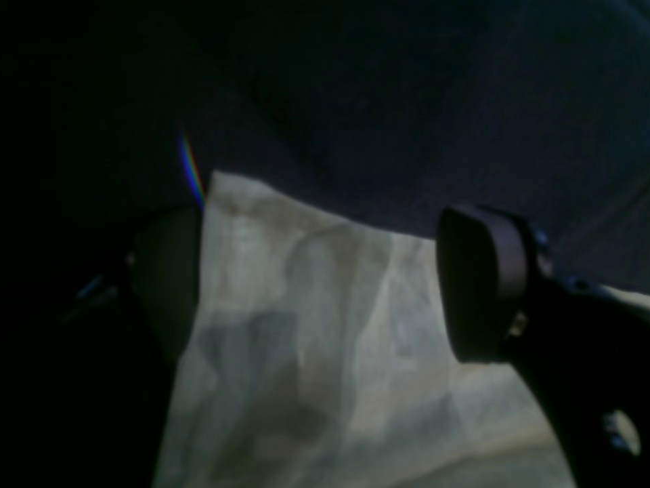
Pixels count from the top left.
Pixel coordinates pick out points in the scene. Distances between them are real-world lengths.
- measured distance point x=192, y=432 to point x=633, y=57: 27.2 centimeters
- farthest of point x=354, y=407 and point x=633, y=57: point x=633, y=57
- Euclidean the T-shirt at x=294, y=339–point x=644, y=91: 22.5 centimeters
- more remote of point x=191, y=358 and point x=644, y=91: point x=644, y=91
- point x=515, y=463 or the T-shirt at x=294, y=339 in front: the T-shirt at x=294, y=339
- depth at point x=192, y=432: 12.5 centimeters
